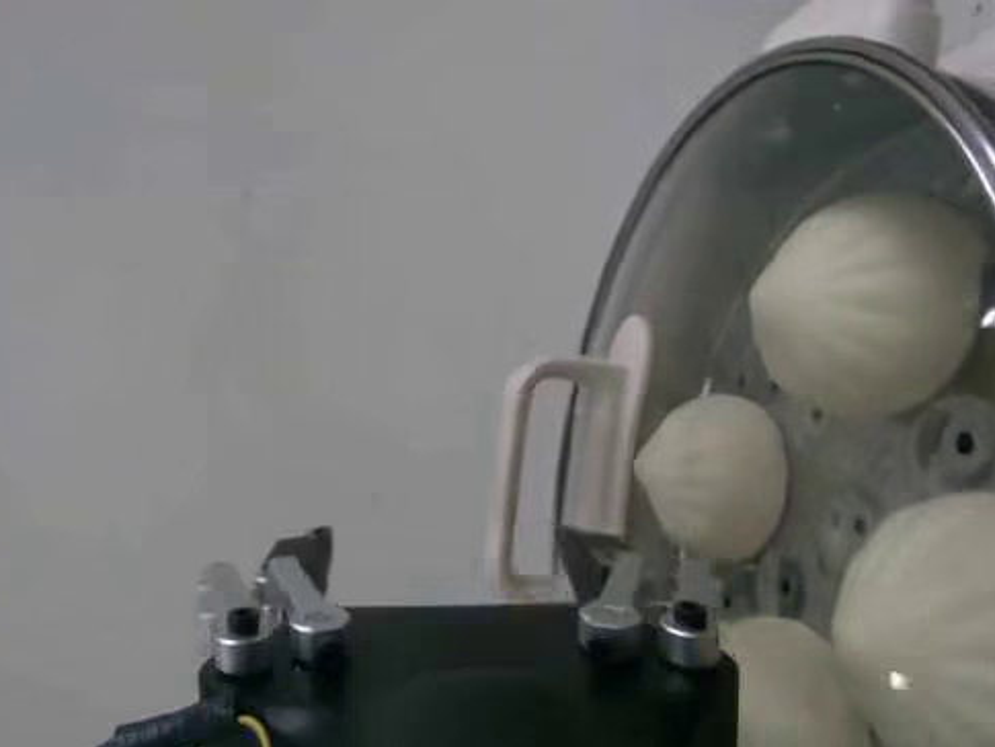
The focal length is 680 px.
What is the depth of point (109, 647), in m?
0.547
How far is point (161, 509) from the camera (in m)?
0.545
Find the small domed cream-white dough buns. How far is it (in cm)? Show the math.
Pixel: (866, 304)
Edges: (853, 418), (875, 195)
Size in pixels = √((875 − 853)² + (418 − 195)²) = 224 px
Real size ≈ 7.3 cm
Depth = focal length × real size ÷ size in pixels = 680 × 7.3 ÷ 224 = 22.2 cm
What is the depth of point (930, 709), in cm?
16.4
